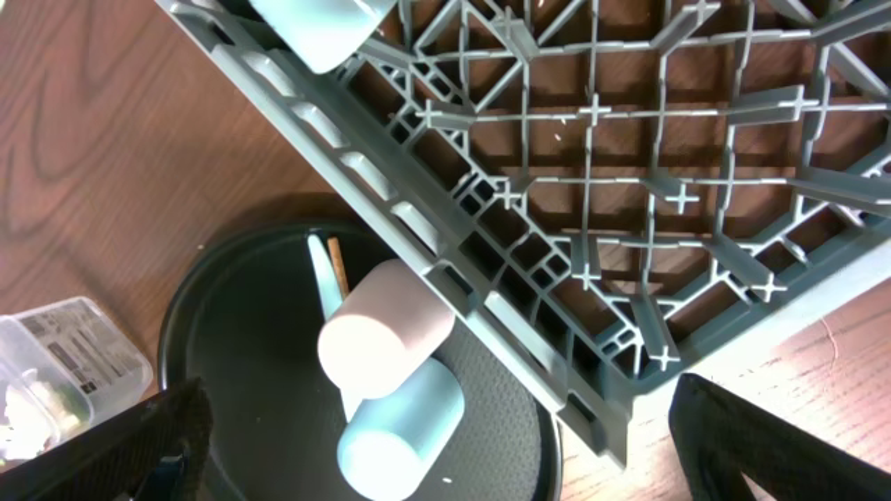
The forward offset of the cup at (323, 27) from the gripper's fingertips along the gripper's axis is 15.6 centimetres.
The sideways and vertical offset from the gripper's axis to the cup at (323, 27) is 5.5 centimetres to the left and 7.8 centimetres up.
